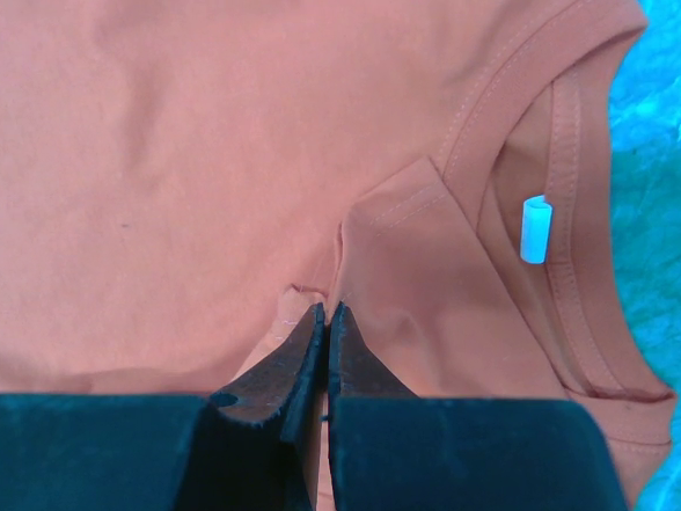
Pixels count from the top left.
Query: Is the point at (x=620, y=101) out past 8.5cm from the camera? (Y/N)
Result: Y.
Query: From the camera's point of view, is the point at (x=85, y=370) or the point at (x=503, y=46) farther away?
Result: The point at (x=85, y=370).
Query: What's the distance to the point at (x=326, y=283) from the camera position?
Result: About 20.7cm.
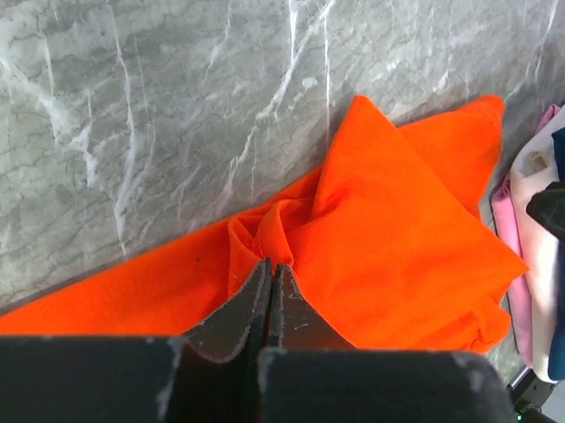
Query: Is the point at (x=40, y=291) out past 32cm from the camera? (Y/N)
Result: N.
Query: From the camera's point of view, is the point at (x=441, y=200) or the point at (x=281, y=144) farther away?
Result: The point at (x=441, y=200).
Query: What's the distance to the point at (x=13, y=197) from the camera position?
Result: About 13.7cm.
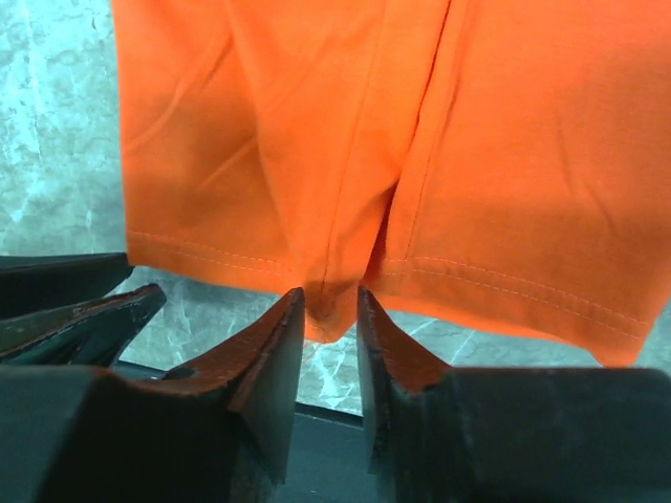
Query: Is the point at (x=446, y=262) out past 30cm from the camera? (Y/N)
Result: N.
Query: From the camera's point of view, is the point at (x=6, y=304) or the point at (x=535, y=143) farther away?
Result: The point at (x=6, y=304).
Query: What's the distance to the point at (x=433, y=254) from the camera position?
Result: About 15.7cm.
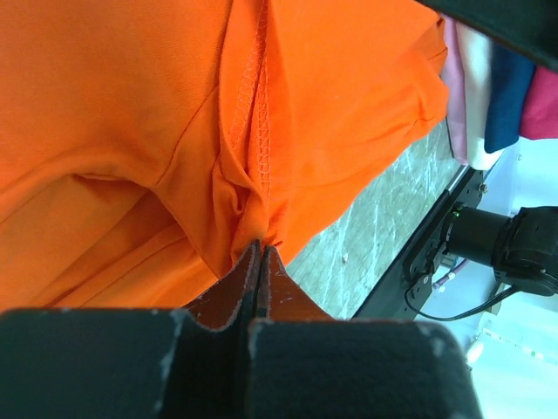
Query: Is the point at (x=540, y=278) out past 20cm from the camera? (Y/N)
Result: Y.
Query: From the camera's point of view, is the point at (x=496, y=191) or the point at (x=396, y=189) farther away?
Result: The point at (x=496, y=191).
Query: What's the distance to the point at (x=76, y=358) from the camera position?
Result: About 3.1cm.
